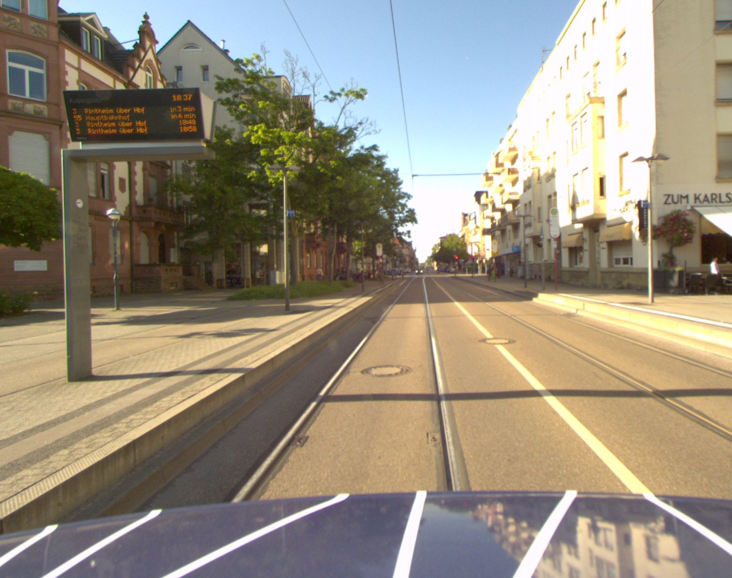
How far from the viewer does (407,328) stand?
477 inches

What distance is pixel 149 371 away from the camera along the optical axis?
7047 mm

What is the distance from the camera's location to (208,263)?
127 ft

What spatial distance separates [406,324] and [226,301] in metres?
13.0

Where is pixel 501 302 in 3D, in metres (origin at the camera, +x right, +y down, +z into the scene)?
(6.01, 0.59, 18.82)

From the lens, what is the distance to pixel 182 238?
106 feet

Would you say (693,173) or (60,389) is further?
(693,173)

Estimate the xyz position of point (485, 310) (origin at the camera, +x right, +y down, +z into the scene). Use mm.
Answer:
(4498, 783, 15967)

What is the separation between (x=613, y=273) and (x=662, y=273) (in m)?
5.77

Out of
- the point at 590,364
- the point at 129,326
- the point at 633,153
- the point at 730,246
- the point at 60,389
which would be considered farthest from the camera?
the point at 730,246

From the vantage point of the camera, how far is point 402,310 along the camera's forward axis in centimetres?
1712

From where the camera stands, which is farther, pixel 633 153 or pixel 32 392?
pixel 633 153

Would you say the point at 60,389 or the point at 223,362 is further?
the point at 223,362

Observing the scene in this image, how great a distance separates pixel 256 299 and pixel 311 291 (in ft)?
10.00

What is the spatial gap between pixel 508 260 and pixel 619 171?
123 feet

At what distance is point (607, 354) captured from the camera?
764 centimetres

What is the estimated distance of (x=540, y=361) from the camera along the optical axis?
7280 millimetres

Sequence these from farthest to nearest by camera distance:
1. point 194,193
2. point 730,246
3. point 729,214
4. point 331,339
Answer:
point 194,193 > point 730,246 > point 729,214 > point 331,339

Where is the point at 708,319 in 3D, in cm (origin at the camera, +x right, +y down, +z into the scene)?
(804, 73, 944)

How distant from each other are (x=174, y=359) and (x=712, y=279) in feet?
63.2

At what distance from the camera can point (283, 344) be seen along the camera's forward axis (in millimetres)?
8436

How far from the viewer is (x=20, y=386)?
671 centimetres

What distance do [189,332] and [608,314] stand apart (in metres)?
10.8
